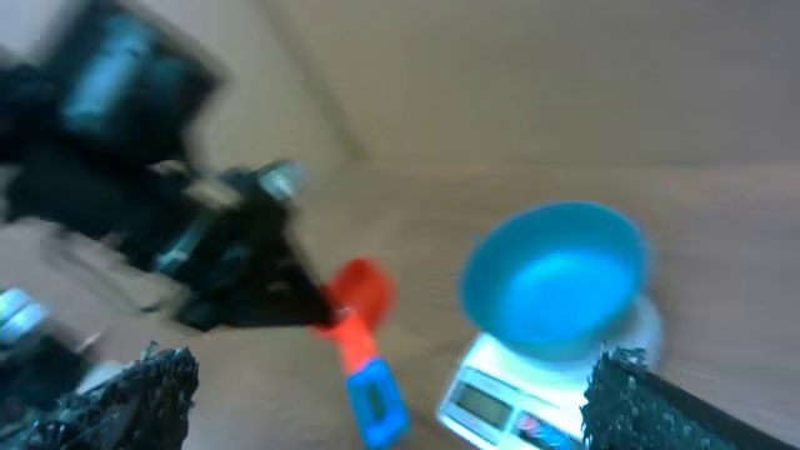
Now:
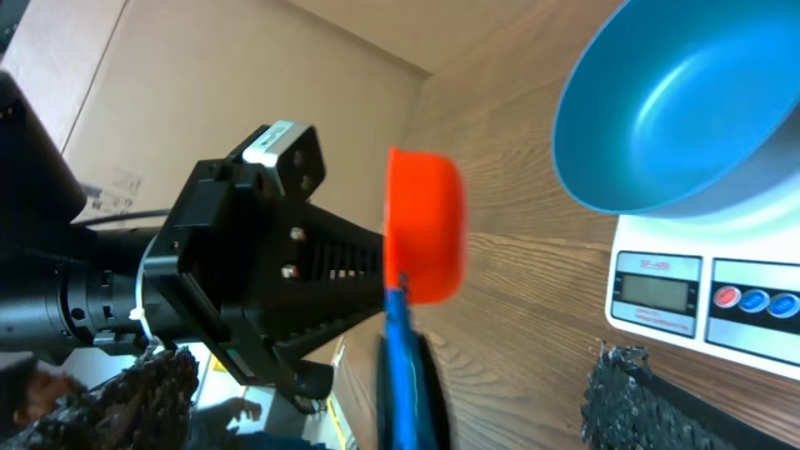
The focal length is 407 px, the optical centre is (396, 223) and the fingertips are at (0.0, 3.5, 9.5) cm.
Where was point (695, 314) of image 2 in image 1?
[503, 429]
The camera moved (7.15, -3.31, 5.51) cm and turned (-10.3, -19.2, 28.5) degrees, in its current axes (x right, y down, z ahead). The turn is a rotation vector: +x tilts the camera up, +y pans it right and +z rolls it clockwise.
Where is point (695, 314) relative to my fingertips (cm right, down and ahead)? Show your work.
Same point in image 1: (503, 429)
Lens distortion: small
Without the rotation = (503, 429) rotated by (10.3, 19.2, -28.5) degrees = (737, 257)
Shift in y = 257 - 314 = -57 px
Pixels from centre = 257 - 223 = 34 px
Depth = (focal length * move down - pixels from centre * move ahead) / shift = (407 * (-3.31) - 34 * 5.51) / (-57) = (-1347.17 - 187.34) / (-57) = -1534.51 / (-57) = 26.9 cm
Right of the camera ~ 20.0 cm
Down from the camera ~ 6.1 cm
Offset = (right, down, depth) - fingertips = (20.0, 6.1, 26.9) - (0.0, 3.5, 9.5) = (20.0, 2.6, 17.4) cm
Would closing now pinch that exact spot? no
